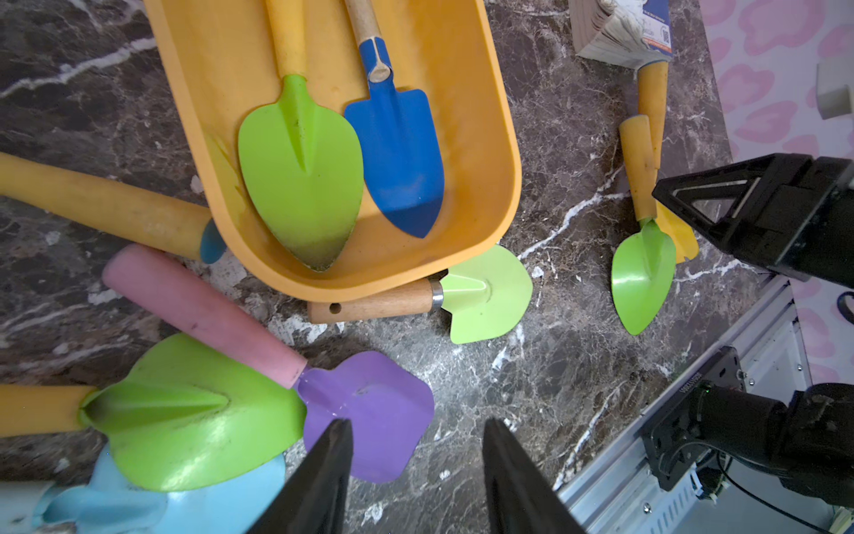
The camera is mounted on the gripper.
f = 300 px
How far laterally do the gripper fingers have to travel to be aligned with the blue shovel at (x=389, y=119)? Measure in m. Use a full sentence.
The left/right displacement of the blue shovel at (x=389, y=119) relative to the tool tip is 0.018 metres left.
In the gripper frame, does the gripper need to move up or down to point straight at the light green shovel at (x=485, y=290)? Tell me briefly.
It's down.
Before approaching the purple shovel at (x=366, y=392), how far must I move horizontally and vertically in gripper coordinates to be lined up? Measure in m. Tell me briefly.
Go 0.030 metres left and 0.056 metres down.
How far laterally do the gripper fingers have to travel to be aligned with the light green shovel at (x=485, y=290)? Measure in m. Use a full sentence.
The left/right displacement of the light green shovel at (x=485, y=290) relative to the tool tip is 0.052 metres right.
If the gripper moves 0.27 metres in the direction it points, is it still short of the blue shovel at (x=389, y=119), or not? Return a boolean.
false
